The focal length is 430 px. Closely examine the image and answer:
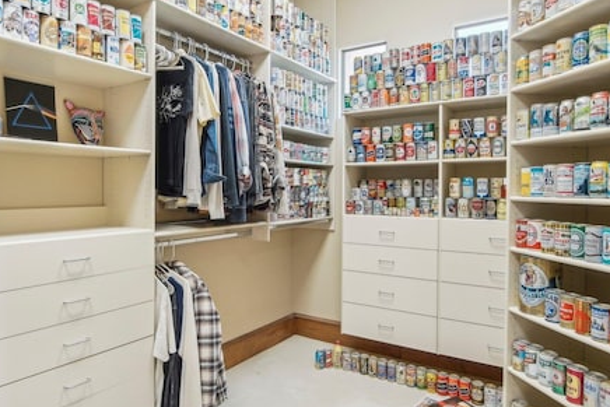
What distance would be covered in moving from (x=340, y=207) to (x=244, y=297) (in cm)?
106

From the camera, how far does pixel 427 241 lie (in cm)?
281

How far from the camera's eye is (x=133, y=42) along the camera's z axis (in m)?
1.82

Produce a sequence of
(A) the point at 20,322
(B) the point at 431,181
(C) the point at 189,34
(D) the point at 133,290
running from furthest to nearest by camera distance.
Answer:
1. (B) the point at 431,181
2. (C) the point at 189,34
3. (D) the point at 133,290
4. (A) the point at 20,322

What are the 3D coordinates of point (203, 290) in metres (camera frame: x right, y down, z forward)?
(-0.50, 0.42, 2.06)

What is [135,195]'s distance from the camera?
77.1 inches

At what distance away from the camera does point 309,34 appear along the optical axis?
323cm

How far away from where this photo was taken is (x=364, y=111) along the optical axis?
3092 mm

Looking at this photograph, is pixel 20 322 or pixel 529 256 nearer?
pixel 20 322

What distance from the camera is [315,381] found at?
2.80 metres

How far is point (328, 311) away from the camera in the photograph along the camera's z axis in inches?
141

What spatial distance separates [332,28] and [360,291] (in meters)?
2.16

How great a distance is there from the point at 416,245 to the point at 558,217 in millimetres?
888

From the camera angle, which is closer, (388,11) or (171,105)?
(171,105)

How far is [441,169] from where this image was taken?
2.79 metres

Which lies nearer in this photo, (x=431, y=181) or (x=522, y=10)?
(x=522, y=10)

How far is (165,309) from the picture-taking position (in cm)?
190

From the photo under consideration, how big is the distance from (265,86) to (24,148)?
1.37 m

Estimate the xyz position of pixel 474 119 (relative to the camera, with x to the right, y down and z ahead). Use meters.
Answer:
(1.06, -0.53, 2.72)

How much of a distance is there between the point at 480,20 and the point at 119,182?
2612mm

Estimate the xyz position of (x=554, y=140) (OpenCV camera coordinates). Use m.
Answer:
(1.02, -0.26, 1.82)

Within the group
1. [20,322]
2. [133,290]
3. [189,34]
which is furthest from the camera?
[189,34]

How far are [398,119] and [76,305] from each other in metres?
2.50
